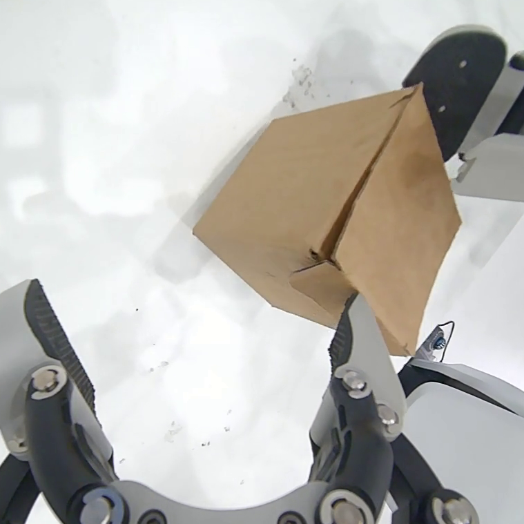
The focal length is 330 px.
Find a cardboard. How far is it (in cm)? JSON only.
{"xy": [338, 204], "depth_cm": 11.5}
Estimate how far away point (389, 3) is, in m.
0.18
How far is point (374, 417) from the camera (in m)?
0.08
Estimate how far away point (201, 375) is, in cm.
23.7
